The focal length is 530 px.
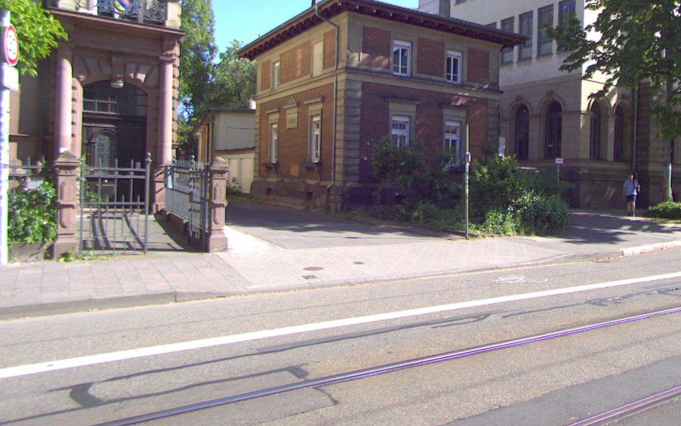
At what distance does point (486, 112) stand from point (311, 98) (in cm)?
751

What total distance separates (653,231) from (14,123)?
18106 mm

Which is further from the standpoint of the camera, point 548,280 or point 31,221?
point 31,221

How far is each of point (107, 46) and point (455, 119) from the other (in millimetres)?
13073

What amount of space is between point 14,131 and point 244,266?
8402 mm

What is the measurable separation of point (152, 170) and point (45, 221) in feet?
15.6

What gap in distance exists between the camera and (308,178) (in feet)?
69.9

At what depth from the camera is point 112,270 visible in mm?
8072

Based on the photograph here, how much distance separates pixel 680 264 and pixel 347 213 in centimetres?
1014

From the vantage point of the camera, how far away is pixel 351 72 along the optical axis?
61.4 ft

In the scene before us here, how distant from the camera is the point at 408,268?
374 inches

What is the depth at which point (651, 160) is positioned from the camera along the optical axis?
26.8m

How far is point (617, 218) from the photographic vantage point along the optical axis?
64.2 ft

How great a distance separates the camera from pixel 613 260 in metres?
10.4

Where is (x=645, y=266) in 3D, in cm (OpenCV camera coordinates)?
(567, 96, 946)

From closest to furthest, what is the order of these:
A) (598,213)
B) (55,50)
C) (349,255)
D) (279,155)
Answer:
(349,255) → (55,50) → (598,213) → (279,155)

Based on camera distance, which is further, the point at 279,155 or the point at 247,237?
the point at 279,155

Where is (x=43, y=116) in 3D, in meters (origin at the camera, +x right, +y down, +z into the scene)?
(-7.57, -2.38, 13.99)

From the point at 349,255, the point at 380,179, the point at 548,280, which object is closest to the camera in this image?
the point at 548,280

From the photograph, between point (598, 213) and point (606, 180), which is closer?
point (598, 213)

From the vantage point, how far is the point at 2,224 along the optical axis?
8.54 meters

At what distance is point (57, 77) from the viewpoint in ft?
44.9

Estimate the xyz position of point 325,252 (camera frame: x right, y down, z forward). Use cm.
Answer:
(-28, 74, 1034)
